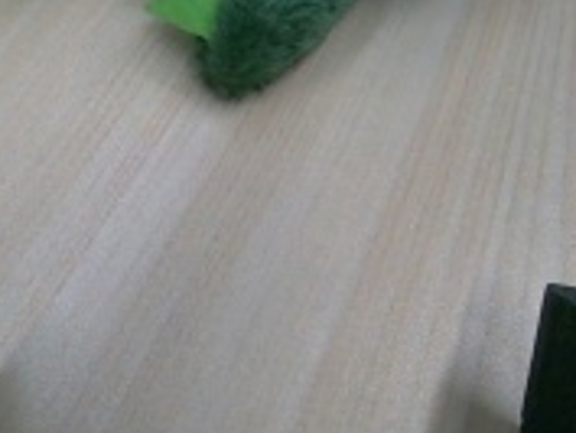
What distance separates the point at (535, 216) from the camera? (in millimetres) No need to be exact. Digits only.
128
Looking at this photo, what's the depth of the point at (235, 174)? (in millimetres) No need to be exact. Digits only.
125
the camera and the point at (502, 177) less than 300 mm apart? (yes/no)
Yes.
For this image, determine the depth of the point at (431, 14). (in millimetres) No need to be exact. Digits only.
153
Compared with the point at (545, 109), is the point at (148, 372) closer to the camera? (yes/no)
Yes.
